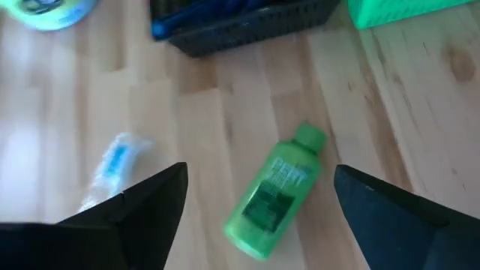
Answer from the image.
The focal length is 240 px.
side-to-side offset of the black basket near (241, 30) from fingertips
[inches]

left 0.4 inches

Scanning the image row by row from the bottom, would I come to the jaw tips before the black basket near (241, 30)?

yes

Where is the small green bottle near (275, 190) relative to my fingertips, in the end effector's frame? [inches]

right 0.6 inches, down 1.6 inches and forward 2.2 inches

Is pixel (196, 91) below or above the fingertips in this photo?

above

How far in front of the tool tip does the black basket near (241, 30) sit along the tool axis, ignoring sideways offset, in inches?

4.8 inches

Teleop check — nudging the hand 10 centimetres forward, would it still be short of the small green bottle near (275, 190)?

no

